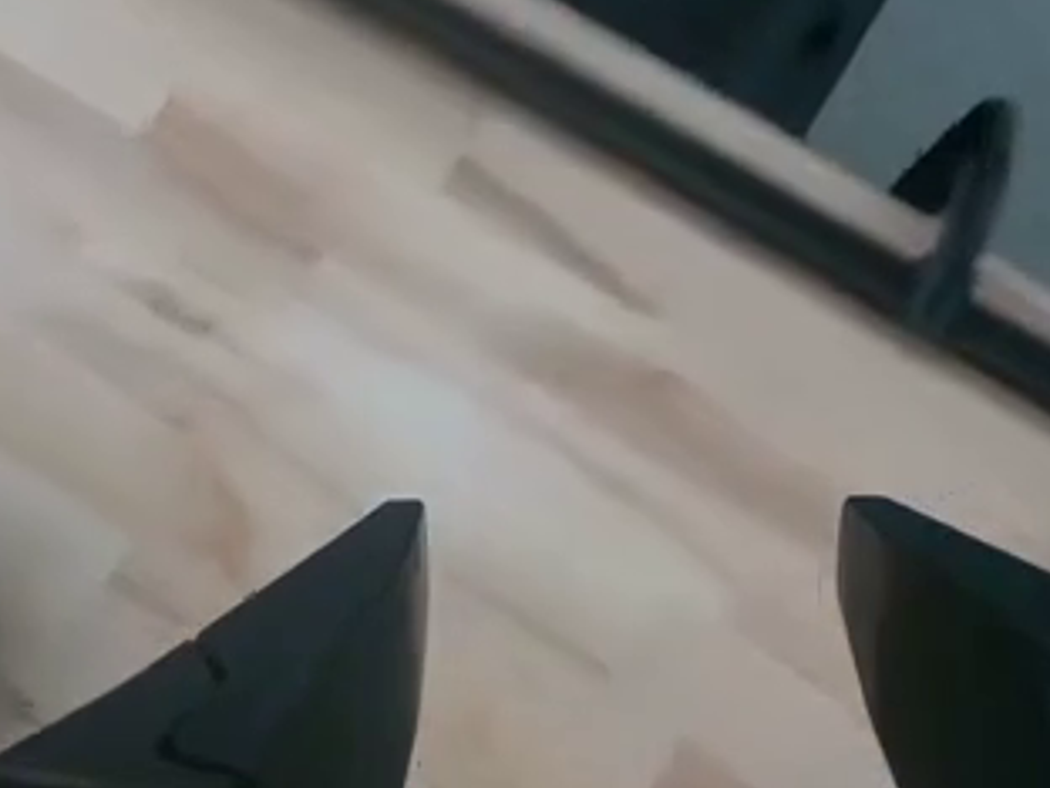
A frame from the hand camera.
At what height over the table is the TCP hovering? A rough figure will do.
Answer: About 0.32 meters
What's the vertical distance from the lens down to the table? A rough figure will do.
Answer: About 0.43 meters
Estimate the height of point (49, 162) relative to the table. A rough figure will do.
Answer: About 0.00 meters
